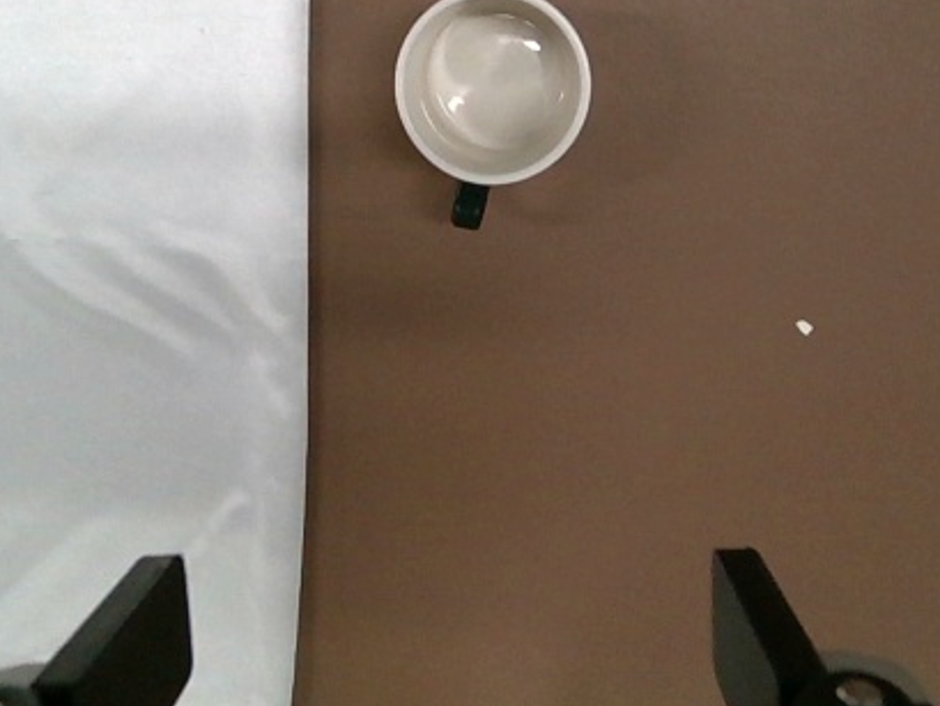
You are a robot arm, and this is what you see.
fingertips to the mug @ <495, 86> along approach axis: 0.365 metres
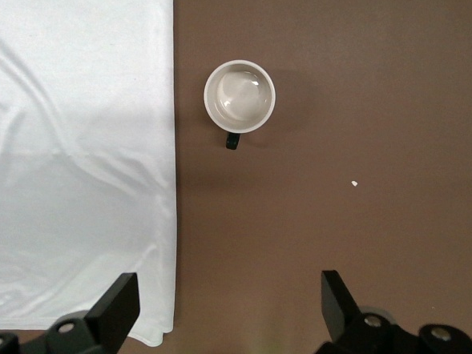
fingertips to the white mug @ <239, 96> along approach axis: 0.347 metres
